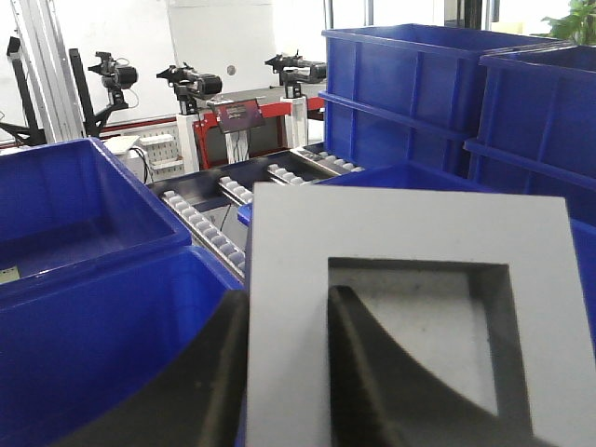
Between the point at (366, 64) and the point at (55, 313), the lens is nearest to the point at (55, 313).
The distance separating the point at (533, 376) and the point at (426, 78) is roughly 85.6 cm.
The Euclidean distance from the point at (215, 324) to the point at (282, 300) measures 1.8 cm.
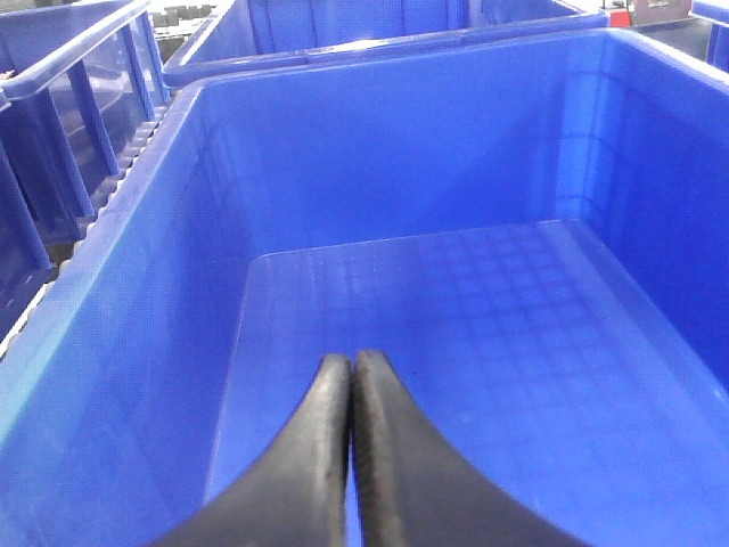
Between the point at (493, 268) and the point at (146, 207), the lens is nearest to the point at (146, 207).
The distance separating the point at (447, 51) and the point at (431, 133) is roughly 6.3 cm.
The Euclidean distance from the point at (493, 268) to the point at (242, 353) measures 21.3 cm.
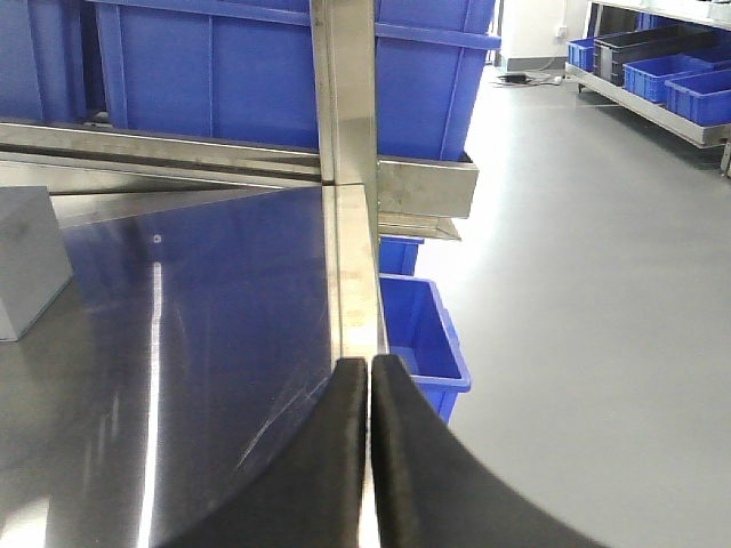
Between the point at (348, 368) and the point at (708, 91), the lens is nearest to the point at (348, 368).
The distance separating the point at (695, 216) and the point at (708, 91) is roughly 102.1 cm.
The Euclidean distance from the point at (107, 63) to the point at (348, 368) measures 67.8 cm.
